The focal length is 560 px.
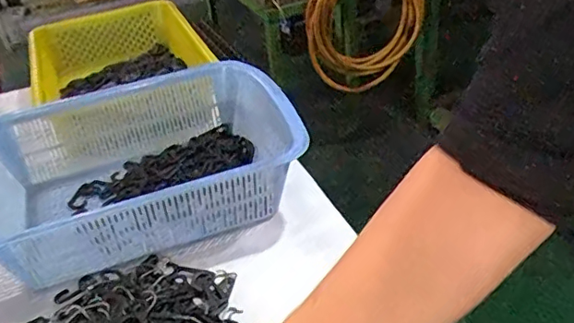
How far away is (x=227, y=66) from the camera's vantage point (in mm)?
770

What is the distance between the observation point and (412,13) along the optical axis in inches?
66.93

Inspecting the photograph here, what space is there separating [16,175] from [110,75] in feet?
1.174

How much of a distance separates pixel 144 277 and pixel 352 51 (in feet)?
4.379

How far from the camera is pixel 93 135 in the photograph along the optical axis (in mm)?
742

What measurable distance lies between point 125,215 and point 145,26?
65.2 cm

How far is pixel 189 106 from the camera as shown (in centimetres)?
77.3

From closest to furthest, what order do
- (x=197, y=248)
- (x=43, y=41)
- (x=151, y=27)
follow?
(x=197, y=248)
(x=43, y=41)
(x=151, y=27)

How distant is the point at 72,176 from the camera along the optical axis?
2.372 ft

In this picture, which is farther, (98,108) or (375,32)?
(375,32)

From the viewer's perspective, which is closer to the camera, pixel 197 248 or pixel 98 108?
pixel 197 248

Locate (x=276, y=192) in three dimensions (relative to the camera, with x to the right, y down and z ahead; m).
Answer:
(-0.012, 0.034, 0.617)

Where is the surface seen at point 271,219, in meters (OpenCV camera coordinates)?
(-0.017, 0.065, 0.634)

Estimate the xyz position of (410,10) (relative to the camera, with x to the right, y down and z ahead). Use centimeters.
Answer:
(37.4, -45.9, 171.2)

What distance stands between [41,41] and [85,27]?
83 millimetres

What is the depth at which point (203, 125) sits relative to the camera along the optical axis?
0.794m

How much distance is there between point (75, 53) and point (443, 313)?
33.67 inches

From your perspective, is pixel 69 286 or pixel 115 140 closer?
pixel 69 286

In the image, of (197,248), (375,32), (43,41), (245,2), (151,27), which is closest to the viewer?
(197,248)

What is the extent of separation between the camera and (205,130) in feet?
2.612

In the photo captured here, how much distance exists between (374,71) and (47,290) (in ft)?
4.467

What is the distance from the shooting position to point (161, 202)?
0.542 m

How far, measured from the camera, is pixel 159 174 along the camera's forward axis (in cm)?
71.4
